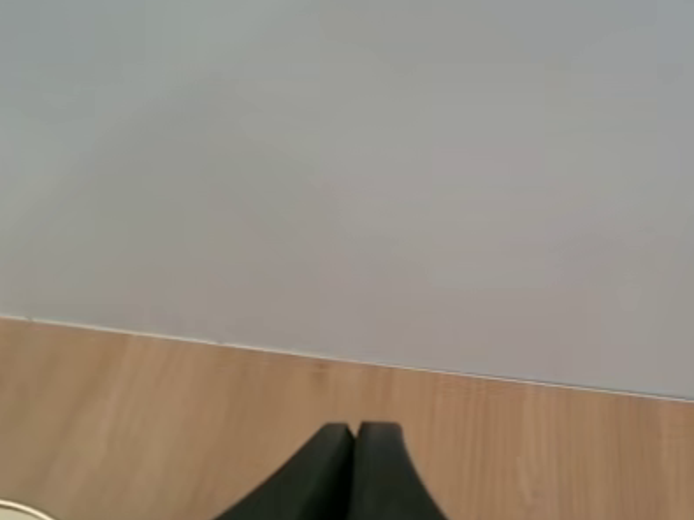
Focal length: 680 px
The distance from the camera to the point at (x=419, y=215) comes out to 338 mm.
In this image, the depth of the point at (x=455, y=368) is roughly 425 mm.
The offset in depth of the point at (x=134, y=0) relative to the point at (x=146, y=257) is -128 mm.
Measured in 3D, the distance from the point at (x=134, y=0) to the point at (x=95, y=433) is 264 mm.
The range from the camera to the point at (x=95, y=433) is 434 mm.
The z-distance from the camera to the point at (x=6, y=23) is 314 mm.
